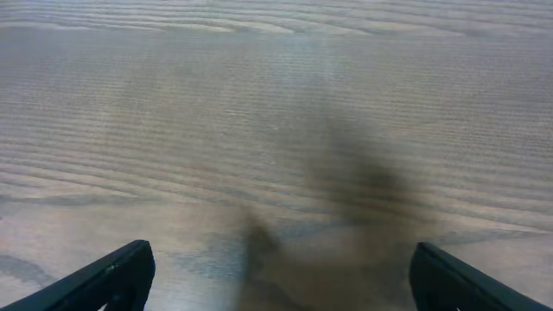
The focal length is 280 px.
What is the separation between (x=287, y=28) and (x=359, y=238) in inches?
8.28

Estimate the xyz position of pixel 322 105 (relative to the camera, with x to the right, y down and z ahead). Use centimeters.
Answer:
(3.5, -4.1, 22.9)

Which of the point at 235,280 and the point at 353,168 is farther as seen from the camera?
the point at 353,168

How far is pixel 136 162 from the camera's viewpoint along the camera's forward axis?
0.215m

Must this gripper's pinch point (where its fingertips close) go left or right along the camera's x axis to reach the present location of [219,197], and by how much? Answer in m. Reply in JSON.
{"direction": "left", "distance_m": 0.041}

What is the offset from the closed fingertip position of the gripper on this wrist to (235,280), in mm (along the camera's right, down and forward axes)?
(-26, 42, 75)

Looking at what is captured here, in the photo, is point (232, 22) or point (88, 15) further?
point (88, 15)

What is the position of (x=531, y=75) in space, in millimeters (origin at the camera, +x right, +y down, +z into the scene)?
(208, -66, 229)

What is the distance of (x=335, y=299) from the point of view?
0.529 ft

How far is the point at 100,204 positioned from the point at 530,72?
0.353 meters

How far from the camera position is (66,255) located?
0.606 feet

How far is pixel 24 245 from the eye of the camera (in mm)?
190

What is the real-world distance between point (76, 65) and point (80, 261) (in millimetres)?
197

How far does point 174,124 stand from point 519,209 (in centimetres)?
25.3

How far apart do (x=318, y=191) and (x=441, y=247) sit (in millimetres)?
82

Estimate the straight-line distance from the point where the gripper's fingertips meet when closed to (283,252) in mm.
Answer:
85

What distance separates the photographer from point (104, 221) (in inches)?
7.64

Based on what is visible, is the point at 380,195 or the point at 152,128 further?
the point at 152,128

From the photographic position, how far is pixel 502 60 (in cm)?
23.9

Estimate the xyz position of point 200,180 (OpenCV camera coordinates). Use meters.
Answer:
(-0.058, 0.018, 0.204)

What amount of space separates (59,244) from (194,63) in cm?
17.9

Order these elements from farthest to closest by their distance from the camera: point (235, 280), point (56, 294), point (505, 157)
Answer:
1. point (505, 157)
2. point (235, 280)
3. point (56, 294)

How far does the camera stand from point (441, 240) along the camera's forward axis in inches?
6.78

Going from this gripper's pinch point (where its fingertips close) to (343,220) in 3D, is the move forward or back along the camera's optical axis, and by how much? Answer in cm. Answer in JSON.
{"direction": "forward", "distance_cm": 8.8}

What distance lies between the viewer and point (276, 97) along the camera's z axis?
0.777ft

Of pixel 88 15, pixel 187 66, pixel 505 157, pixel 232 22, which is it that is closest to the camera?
pixel 505 157

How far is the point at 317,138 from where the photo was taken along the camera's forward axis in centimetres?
21.4
